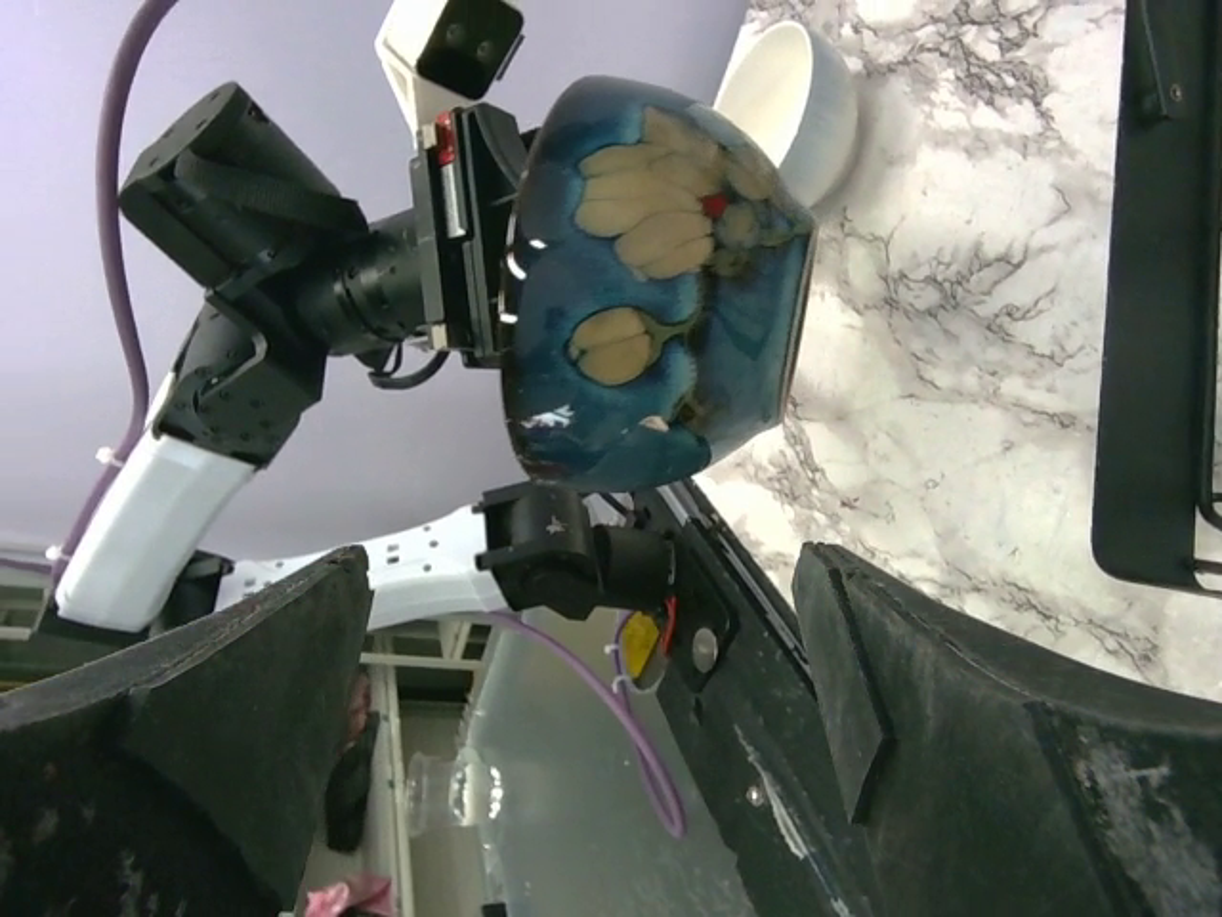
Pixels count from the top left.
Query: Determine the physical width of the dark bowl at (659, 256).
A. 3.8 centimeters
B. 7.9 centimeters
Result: B
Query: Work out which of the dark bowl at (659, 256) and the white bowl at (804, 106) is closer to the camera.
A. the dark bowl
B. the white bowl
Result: A
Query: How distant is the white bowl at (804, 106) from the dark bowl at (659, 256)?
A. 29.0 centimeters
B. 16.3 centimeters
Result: A
